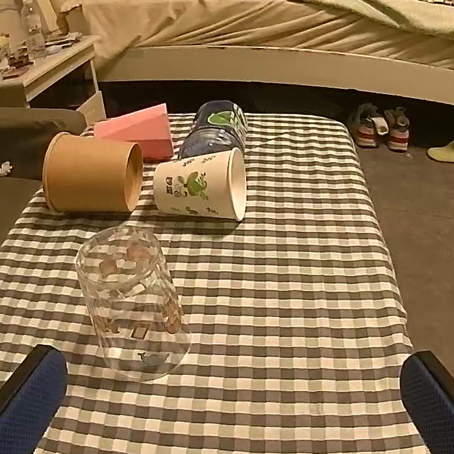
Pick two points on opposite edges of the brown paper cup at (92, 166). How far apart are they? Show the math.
Real size ≈ 7.5 cm
Endpoints: (90, 212), (94, 138)
Size in pixels = sqrt((94 - 90)^2 + (212 - 138)^2) = 74 px
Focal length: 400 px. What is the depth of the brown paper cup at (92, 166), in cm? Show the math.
Distance from the camera = focal length * real size / size in pixels = 400 * 7.5 / 74 = 40.5 cm
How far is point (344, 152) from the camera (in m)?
0.508
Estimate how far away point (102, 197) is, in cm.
38.4
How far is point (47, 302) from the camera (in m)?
0.328
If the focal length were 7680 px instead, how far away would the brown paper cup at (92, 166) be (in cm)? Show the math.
Distance from the camera = focal length * real size / size in pixels = 7680 * 7.5 / 74 = 778.4 cm
